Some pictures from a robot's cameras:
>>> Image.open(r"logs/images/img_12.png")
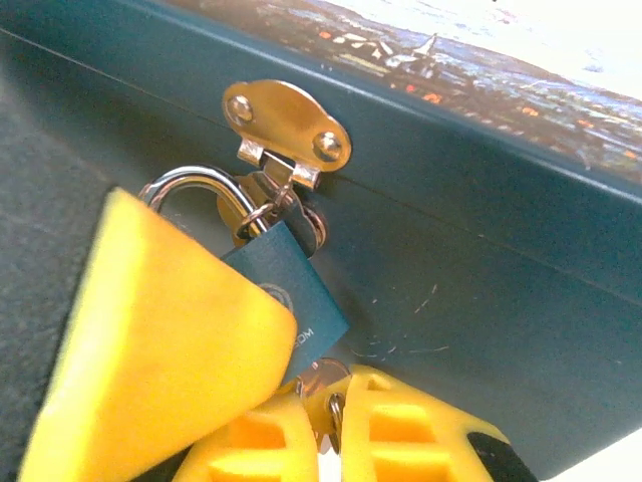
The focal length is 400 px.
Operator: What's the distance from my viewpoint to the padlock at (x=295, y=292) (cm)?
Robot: about 7.7 cm
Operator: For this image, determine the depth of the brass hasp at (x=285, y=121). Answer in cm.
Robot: about 7.0 cm
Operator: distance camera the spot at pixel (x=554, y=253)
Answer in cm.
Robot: about 6.8 cm
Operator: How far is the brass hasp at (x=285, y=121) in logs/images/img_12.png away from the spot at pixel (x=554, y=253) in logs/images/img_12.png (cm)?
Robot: about 5.2 cm
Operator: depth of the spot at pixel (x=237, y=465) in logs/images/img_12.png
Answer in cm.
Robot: about 5.7 cm
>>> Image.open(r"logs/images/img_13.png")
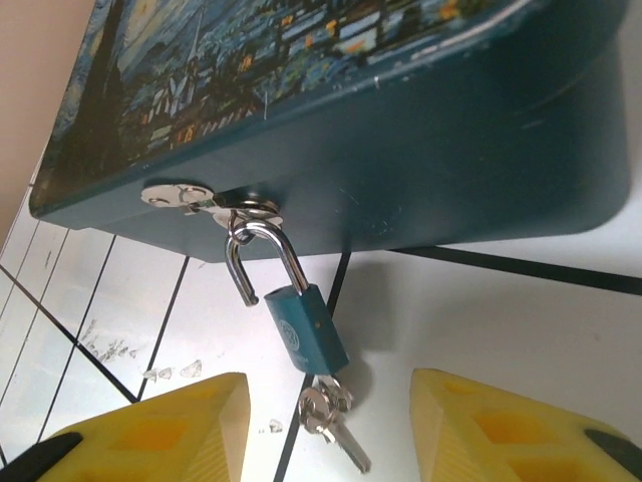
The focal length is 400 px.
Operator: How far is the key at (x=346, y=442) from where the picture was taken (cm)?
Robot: about 11.8 cm
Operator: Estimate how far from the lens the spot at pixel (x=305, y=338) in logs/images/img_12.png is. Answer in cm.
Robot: about 7.6 cm
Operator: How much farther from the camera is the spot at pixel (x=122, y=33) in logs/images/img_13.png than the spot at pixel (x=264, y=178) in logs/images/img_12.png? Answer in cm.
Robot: 4.6 cm
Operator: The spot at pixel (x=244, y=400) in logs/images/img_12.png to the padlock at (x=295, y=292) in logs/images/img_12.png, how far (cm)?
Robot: about 2.2 cm
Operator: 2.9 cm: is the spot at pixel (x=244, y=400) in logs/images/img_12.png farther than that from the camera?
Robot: yes
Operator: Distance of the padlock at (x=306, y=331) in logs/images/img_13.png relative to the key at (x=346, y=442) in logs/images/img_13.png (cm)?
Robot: about 3.8 cm
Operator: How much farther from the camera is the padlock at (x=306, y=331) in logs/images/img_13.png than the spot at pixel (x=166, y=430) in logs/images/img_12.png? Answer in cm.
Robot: 6.0 cm
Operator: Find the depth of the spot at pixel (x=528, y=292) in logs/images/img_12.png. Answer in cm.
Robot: about 7.6 cm
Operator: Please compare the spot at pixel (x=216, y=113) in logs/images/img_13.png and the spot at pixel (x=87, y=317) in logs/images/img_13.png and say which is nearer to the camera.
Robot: the spot at pixel (x=216, y=113) in logs/images/img_13.png
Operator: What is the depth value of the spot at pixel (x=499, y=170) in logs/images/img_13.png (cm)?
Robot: about 7.1 cm
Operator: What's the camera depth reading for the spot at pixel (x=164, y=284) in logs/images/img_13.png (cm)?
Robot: about 21.1 cm
